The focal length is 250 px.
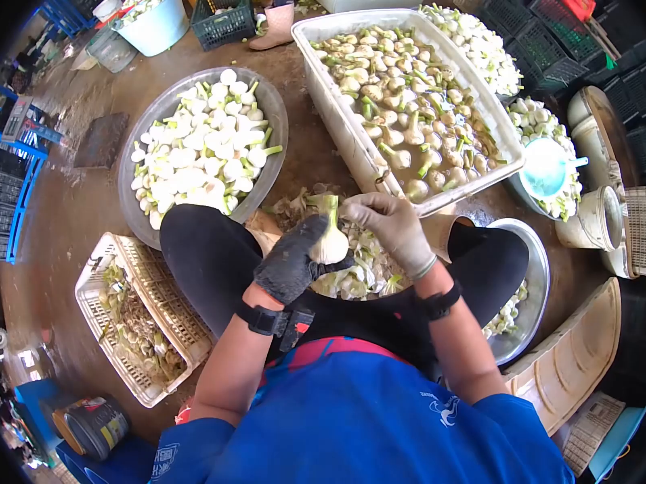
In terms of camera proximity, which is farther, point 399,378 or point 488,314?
point 488,314

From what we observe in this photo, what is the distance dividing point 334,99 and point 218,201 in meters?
0.394

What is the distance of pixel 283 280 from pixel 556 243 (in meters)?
1.462

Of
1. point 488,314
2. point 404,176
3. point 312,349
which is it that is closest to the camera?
point 312,349

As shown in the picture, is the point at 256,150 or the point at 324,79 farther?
the point at 256,150

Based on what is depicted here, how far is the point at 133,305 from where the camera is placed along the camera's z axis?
0.620 m

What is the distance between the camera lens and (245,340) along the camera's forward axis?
0.293 meters

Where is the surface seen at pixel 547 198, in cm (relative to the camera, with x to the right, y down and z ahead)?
(92.7, -19.4, 69.4)

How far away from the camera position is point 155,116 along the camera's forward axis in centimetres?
70.5

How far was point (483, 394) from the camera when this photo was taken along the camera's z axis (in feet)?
0.790

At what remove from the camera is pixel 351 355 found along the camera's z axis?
31.5 centimetres

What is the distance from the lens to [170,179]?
2.184 feet

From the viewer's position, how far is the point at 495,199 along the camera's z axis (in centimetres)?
88.8

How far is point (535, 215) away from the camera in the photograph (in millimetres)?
905

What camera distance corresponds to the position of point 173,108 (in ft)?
2.373

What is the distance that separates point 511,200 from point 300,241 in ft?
3.605

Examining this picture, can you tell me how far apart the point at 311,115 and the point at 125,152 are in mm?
771

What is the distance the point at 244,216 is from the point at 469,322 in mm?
601

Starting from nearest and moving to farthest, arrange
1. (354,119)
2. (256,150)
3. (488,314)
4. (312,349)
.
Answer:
(312,349)
(488,314)
(354,119)
(256,150)

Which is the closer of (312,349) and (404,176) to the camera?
(312,349)

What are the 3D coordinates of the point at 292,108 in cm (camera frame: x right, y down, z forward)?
(-12.8, -54.7, 90.5)

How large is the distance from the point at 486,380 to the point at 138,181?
108.2cm

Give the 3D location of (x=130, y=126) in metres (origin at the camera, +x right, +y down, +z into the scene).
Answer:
(-0.981, -0.599, 0.868)
